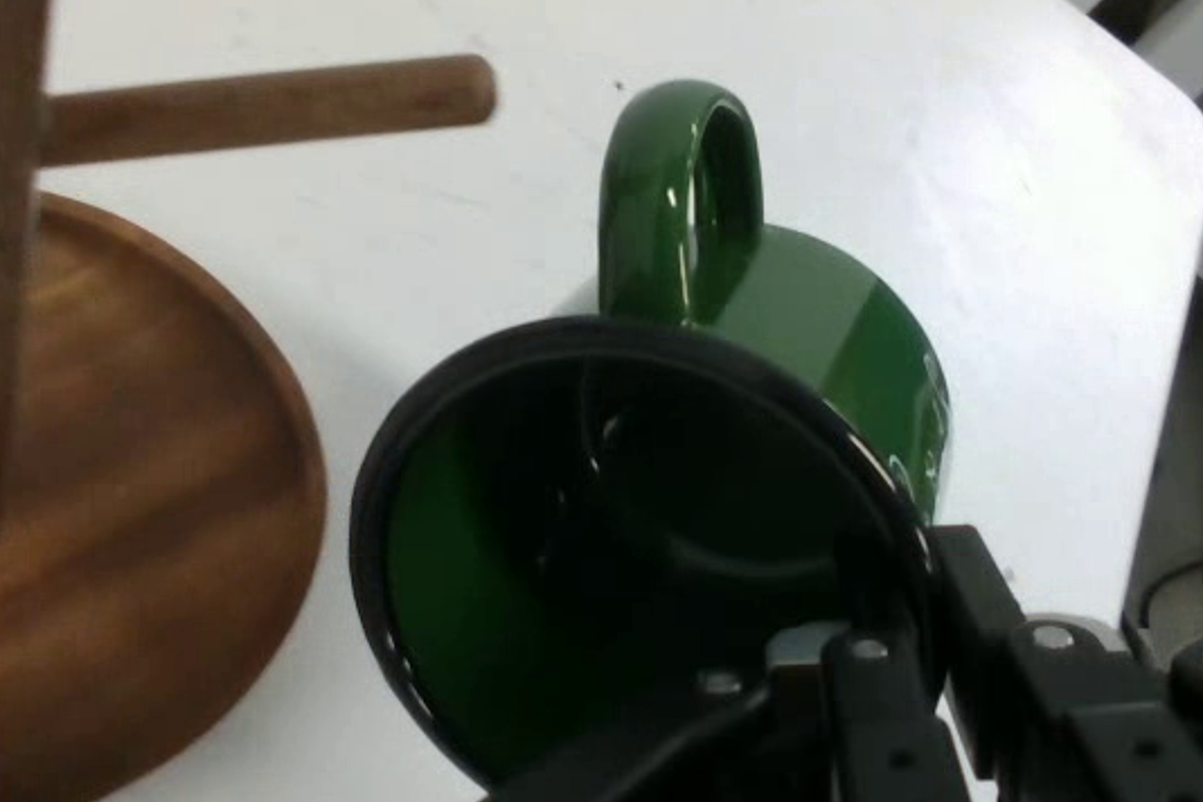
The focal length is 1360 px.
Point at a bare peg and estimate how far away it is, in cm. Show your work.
Location: (260, 104)
Edge pixels: (45, 131), (496, 87)
Span in the image = √((496 - 45)² + (131 - 87)²) = 453 px
Actual span ≈ 5.9 cm
Depth = focal length × actual span / span in the image = 1360 × 5.9 / 453 = 17.7 cm
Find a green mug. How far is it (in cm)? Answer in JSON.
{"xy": [645, 562], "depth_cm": 24.1}
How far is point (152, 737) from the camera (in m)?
0.274
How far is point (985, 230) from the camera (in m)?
0.488
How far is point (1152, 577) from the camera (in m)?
1.393
